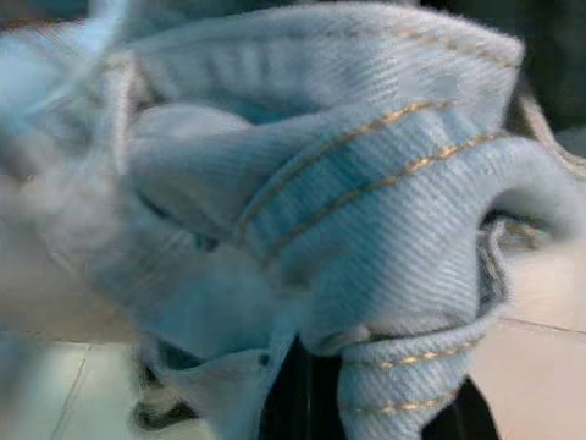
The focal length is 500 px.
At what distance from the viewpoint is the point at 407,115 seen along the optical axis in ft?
0.21

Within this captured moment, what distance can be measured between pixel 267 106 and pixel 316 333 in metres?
0.03

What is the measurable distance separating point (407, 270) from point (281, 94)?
0.104ft

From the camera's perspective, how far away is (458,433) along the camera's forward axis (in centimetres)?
6.2

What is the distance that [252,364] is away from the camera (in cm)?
11.6

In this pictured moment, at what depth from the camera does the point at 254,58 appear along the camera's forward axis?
7.4cm

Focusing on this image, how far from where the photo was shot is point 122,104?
0.312 feet

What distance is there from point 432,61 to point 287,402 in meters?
0.05

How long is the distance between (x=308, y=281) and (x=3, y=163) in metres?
0.13

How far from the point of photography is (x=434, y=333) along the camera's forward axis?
0.06 meters

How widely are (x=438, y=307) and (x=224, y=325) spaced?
0.07 m

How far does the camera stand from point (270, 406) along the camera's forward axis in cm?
8.8

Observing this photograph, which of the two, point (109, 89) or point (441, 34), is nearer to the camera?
point (441, 34)

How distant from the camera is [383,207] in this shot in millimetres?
61

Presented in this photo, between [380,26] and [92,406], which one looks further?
[92,406]

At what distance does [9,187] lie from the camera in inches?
5.83

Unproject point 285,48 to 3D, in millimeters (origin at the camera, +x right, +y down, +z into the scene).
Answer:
(-1, -24, 69)

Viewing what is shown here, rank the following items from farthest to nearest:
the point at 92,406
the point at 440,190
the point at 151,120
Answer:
the point at 92,406, the point at 151,120, the point at 440,190

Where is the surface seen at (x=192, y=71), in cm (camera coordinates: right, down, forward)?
(-1.7, -2.6, 8.7)

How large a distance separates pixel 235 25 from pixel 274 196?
28mm

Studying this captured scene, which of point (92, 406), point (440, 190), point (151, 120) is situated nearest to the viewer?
point (440, 190)

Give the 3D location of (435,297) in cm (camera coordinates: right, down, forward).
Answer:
(1.7, 0.9, 5.9)
